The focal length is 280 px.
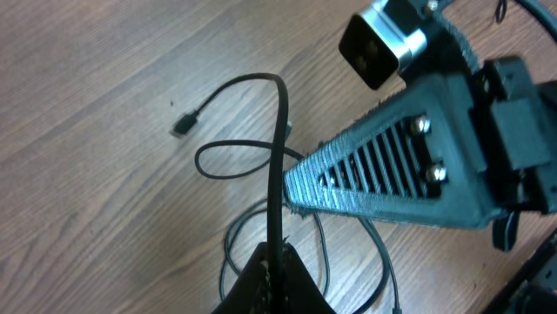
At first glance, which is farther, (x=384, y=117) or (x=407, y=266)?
(x=407, y=266)

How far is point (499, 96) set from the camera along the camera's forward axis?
113mm

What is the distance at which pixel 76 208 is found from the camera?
326 mm

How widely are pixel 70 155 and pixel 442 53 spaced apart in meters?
0.379

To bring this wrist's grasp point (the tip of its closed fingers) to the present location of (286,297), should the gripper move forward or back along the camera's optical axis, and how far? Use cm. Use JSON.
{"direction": "back", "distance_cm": 3.3}

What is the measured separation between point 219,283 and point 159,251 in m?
0.085

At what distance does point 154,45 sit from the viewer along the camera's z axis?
35.4 centimetres

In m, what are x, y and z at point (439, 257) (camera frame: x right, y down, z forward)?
(0.245, 0.153, 0.429)

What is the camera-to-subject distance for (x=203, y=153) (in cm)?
36.1

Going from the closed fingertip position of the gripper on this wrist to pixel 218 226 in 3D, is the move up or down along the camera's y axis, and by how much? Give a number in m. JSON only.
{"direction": "down", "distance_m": 0.054}

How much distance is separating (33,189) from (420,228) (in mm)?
509

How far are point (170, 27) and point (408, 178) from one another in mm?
356

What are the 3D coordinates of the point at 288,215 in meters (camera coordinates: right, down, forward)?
(0.012, 0.077, 0.381)

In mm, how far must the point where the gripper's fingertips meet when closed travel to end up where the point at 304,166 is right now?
43

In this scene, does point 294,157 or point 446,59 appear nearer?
point 446,59

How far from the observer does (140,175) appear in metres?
0.343

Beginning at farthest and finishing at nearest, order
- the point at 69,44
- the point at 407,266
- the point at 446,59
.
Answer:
the point at 407,266
the point at 69,44
the point at 446,59

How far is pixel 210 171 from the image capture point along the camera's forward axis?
0.361 metres

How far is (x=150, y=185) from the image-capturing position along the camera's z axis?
34.5 centimetres

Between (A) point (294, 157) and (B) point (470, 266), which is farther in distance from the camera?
(B) point (470, 266)

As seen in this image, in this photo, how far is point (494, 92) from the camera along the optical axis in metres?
0.114

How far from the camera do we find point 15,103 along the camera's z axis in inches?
12.52

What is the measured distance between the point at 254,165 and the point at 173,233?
5.16 inches

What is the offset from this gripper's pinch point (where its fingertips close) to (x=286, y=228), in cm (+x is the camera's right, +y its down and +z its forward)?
(1.0, 6.1, 28.4)

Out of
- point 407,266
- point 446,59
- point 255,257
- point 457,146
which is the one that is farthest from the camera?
point 407,266

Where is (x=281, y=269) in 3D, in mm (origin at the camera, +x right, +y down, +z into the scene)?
(0, 30, 76)

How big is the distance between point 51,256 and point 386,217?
14.77 inches
